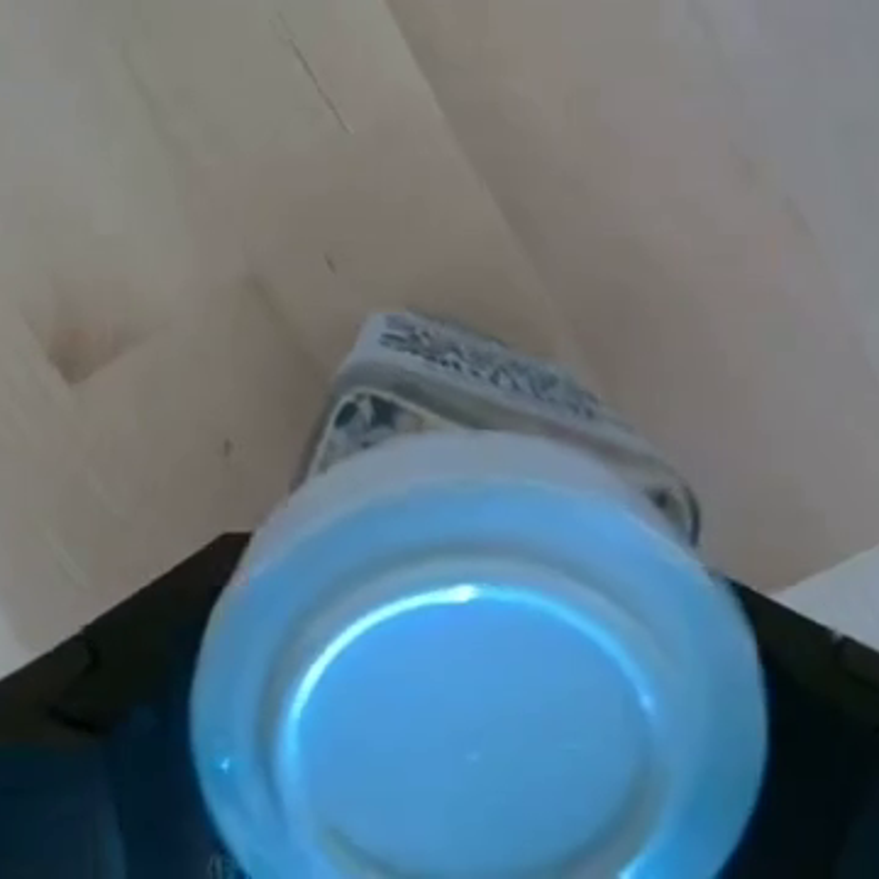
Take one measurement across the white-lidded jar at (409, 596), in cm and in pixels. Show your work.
Real size: about 4.0 cm
Edge pixels: (220, 596), (733, 596)
Apparent size = 733 - 220 = 513 px
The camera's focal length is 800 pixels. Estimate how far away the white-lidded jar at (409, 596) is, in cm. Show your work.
Depth = focal length * real size / apparent size = 800 * 4.0 / 513 = 6.2 cm
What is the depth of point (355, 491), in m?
0.062
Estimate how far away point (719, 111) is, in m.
0.143
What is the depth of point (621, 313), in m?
0.154
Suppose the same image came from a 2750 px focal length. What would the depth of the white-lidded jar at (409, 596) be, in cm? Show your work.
Depth = focal length * real size / apparent size = 2750 * 4.0 / 513 = 21.4 cm
